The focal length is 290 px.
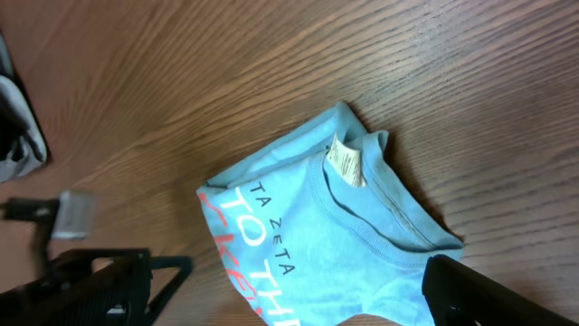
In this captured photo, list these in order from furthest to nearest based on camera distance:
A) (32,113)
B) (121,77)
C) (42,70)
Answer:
(32,113) → (42,70) → (121,77)

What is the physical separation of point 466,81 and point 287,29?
156mm

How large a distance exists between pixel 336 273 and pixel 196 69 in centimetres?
26.4

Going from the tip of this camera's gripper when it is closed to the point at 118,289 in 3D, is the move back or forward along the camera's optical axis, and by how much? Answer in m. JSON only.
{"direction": "back", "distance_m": 0.017}

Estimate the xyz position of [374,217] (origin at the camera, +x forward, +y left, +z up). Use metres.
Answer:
(0.243, -0.073, -0.046)

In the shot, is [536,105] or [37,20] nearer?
[536,105]

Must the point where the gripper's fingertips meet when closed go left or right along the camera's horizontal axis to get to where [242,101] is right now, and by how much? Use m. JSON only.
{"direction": "left", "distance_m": 0.048}

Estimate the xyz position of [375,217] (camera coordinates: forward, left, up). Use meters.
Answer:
(0.243, -0.074, -0.046)

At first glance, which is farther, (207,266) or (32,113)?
(32,113)

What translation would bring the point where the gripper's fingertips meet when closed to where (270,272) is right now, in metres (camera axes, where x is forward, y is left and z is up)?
(0.198, 0.016, -0.075)

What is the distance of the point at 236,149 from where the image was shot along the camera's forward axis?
335 mm

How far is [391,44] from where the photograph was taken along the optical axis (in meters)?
0.231

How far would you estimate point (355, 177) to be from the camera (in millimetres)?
213

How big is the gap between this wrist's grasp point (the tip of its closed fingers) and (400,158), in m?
0.188

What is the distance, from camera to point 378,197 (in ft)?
0.753

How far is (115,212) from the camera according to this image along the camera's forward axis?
0.501m

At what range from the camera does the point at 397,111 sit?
0.795ft

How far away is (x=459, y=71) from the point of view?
8.44 inches

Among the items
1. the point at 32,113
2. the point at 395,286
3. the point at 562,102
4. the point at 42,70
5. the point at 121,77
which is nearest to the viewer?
the point at 562,102

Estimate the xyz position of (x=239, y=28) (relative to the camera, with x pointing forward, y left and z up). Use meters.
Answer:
(0.293, 0.047, 0.133)

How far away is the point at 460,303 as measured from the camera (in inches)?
3.01

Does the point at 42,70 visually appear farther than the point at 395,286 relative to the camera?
Yes

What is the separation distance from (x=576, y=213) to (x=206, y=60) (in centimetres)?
34.7

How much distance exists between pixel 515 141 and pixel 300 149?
16.3 cm

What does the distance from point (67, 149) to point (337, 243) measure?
0.521 m

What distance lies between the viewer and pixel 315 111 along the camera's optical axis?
27.7cm

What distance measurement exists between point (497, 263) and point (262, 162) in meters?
0.217
